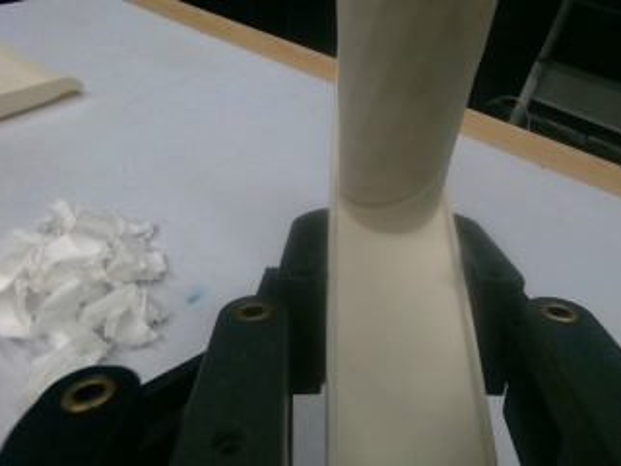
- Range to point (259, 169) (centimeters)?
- 31 centimeters.
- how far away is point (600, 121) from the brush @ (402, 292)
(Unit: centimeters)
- 170 centimeters.
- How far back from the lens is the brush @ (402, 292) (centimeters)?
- 8 centimeters.
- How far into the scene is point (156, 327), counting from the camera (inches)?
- 8 inches.
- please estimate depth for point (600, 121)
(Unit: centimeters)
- 139 centimeters.
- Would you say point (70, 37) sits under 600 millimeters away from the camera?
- Yep.
